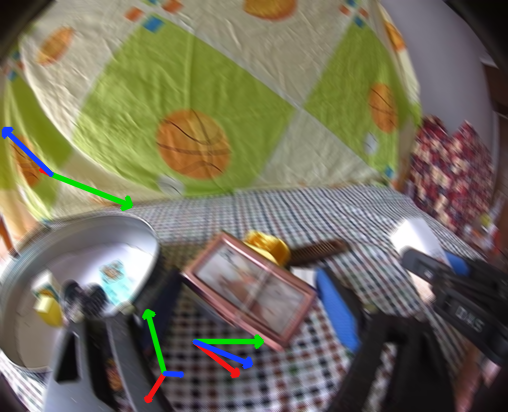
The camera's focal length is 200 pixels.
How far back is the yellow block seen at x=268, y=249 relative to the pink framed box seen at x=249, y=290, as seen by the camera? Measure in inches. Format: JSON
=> {"estimate_in": 4.5}
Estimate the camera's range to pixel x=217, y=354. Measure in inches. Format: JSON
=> {"estimate_in": 5.5}
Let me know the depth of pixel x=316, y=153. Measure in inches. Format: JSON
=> {"estimate_in": 17.7}
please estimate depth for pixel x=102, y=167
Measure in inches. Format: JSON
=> {"estimate_in": 13.9}
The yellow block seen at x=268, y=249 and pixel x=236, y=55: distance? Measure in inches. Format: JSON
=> {"estimate_in": 15.4}
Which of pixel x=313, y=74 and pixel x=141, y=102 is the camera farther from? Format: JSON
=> {"estimate": "pixel x=313, y=74"}
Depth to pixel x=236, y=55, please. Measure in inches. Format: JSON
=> {"estimate_in": 12.0}
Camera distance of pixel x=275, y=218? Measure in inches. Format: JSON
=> {"estimate_in": 14.5}
